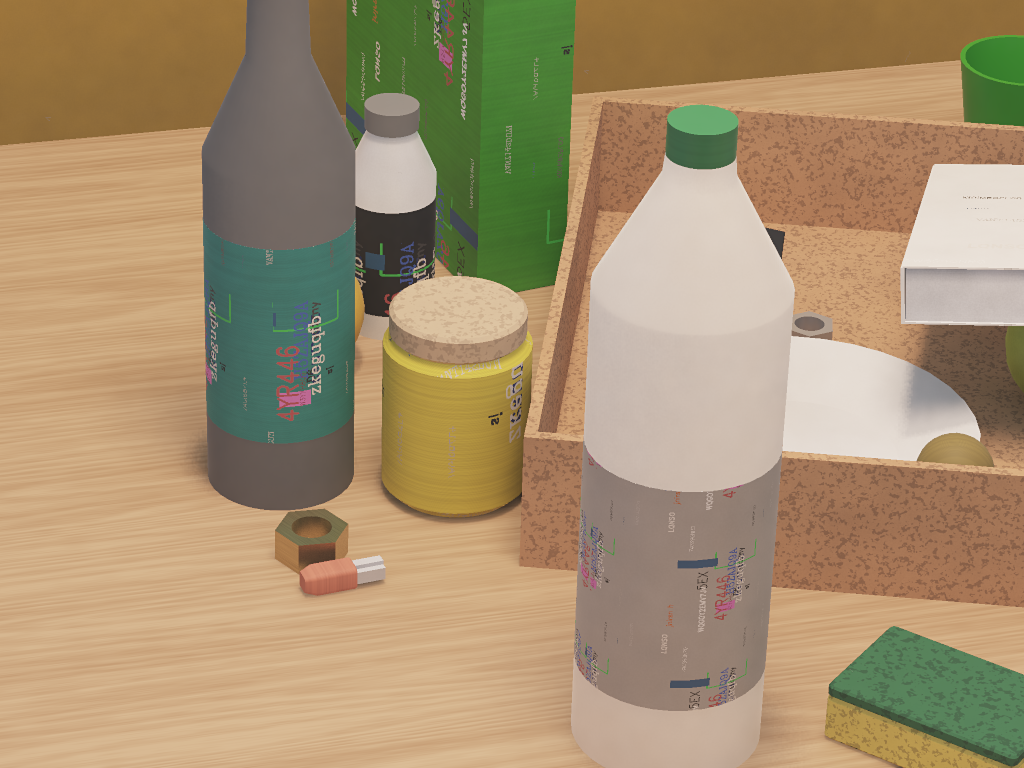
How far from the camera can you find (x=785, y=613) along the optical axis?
1.655 meters

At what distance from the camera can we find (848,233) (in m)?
2.007

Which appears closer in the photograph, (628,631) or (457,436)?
(628,631)

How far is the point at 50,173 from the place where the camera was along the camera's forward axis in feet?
6.738

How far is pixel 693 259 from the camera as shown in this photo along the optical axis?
1415 mm

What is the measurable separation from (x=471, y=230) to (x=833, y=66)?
480 mm

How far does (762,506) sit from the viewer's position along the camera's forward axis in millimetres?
1478

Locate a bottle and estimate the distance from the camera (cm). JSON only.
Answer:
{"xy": [681, 466], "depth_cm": 144.8}

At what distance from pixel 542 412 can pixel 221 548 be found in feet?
0.575

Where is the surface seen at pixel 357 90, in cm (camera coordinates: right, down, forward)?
(-9.3, -17.7, 203.4)

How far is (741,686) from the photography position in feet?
4.987

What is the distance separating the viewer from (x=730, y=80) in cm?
229.1

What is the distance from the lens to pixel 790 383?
1.830 m

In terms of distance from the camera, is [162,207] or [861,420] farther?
[162,207]

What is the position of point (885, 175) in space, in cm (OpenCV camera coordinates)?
(22.0, -12.3, 199.3)

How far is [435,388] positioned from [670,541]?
0.248m

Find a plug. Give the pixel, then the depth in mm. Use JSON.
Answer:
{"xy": [340, 575], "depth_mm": 1654}

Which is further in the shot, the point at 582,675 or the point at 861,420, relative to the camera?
the point at 861,420

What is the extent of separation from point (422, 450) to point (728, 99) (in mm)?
552
